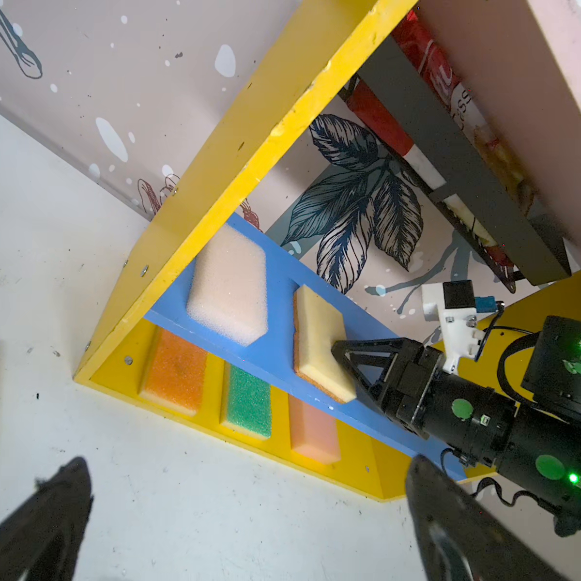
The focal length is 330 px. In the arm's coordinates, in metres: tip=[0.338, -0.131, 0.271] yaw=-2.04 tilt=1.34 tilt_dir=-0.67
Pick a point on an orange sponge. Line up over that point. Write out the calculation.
Orange sponge: pixel (173, 382)
Going straight down, the gripper lands at: (7, 579)
Offset right in the picture ≈ 0.084 m
Offset up in the picture ≈ 0.159 m
Picture right, in the arm's axes = (cos(yaw), sin(yaw)) = (cos(-2.04), sin(-2.04)) = (-0.452, -0.892)
Picture up, in the arm's axes = (-sin(yaw), cos(yaw)) = (0.892, -0.452)
Move = offset right × picture right + offset up × picture up = 0.084 × (-0.452, -0.892) + 0.159 × (0.892, -0.452) = (0.104, -0.147) m
New position = tip + move = (0.338, -0.131) + (0.104, -0.147) = (0.442, -0.278) m
Length of the move = √(0.104² + (-0.147)²) = 0.180 m
Lined up before moving (within 0.02 m)? 0.180 ≥ 0.02, so no
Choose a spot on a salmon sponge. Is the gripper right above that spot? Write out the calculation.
Salmon sponge: pixel (227, 301)
Going straight down, the gripper lands at: (7, 579)
Offset right in the picture ≈ 0.056 m
Offset up in the picture ≈ 0.160 m
Picture right, in the arm's axes = (cos(yaw), sin(yaw)) = (cos(-2.04), sin(-2.04)) = (-0.452, -0.892)
Picture up, in the arm's axes = (-sin(yaw), cos(yaw)) = (0.892, -0.452)
Move = offset right × picture right + offset up × picture up = 0.056 × (-0.452, -0.892) + 0.160 × (0.892, -0.452) = (0.117, -0.122) m
New position = tip + move = (0.338, -0.131) + (0.117, -0.122) = (0.455, -0.253) m
Length of the move = √(0.117² + (-0.122)²) = 0.169 m
Lined up (within 0.02 m)? 0.169 ≥ 0.02, so no
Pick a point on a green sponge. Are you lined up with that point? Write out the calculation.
Green sponge: pixel (247, 392)
Going straight down, the gripper lands at: (7, 579)
Offset right in the picture ≈ 0.191 m
Offset up in the picture ≈ 0.183 m
Picture right, in the arm's axes = (cos(yaw), sin(yaw)) = (cos(-2.04), sin(-2.04)) = (-0.452, -0.892)
Picture up, in the arm's axes = (-sin(yaw), cos(yaw)) = (0.892, -0.452)
Move = offset right × picture right + offset up × picture up = 0.191 × (-0.452, -0.892) + 0.183 × (0.892, -0.452) = (0.077, -0.253) m
New position = tip + move = (0.338, -0.131) + (0.077, -0.253) = (0.415, -0.384) m
Length of the move = √(0.077² + (-0.253)²) = 0.264 m
Lined up (within 0.02 m)? 0.264 ≥ 0.02, so no
